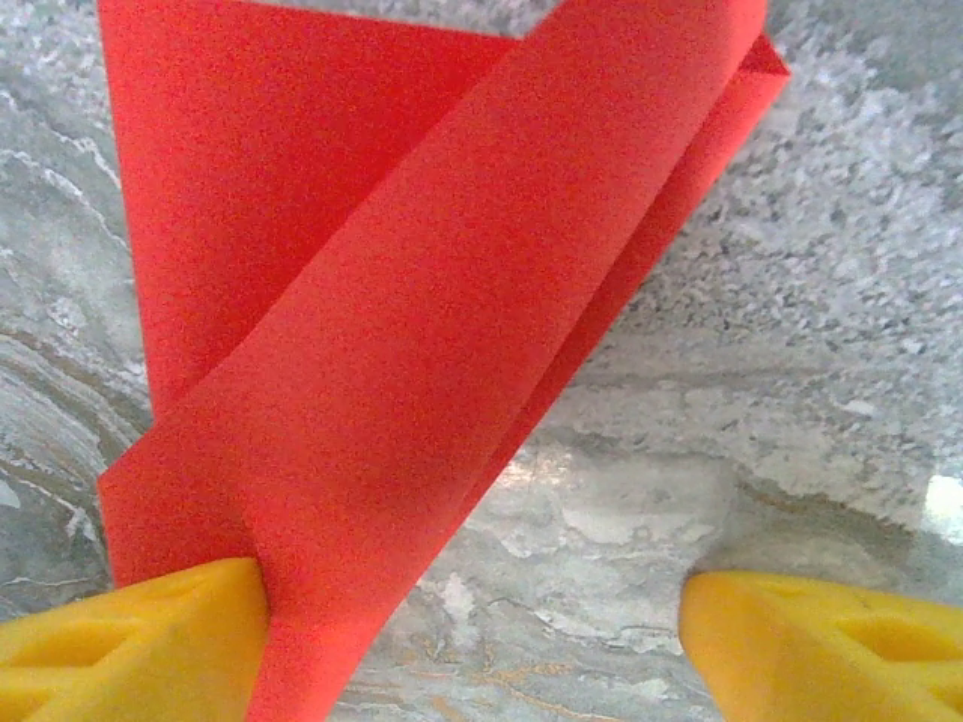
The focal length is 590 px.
To center the red paper sheet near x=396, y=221 on the gripper's axis, what sideways and vertical motion is required, in inches?
Left by 0.5 inches and up by 2.2 inches.
